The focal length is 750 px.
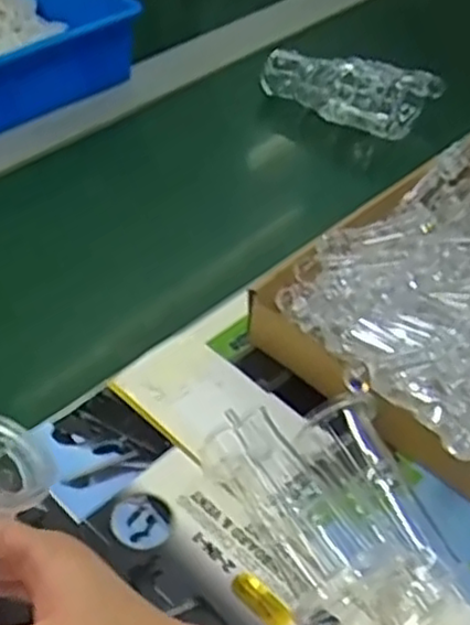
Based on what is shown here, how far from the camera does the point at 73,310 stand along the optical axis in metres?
1.00

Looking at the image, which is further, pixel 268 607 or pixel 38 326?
pixel 38 326

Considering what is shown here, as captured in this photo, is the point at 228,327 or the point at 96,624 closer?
the point at 96,624

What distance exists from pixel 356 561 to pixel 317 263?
9.06 inches

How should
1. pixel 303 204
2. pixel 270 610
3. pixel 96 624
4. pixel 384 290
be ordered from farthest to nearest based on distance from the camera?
pixel 303 204
pixel 384 290
pixel 270 610
pixel 96 624

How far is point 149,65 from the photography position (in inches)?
48.81

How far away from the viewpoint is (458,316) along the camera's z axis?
56.4 cm

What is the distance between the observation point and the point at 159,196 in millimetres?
982

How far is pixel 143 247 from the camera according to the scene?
1.00 meters

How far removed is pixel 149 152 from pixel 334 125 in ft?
0.82

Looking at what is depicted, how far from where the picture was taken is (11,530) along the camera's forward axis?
336 millimetres

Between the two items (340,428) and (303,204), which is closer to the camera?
(340,428)

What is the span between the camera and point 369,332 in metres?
0.55

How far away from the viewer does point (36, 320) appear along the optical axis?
0.98 metres

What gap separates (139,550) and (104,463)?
7.3 centimetres

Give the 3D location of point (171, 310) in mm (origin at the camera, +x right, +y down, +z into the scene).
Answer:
(-89, -3, 1033)

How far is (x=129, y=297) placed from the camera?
101.9cm

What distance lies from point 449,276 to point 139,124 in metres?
0.52

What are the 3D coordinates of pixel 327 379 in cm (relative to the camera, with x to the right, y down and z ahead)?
(6.7, 5.0, 55.9)

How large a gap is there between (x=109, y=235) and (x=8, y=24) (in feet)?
1.01

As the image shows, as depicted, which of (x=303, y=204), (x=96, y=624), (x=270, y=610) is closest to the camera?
(x=96, y=624)

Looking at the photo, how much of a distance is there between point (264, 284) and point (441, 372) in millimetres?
156

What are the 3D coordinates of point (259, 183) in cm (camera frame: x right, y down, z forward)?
(3.0, -16.3, 95.0)
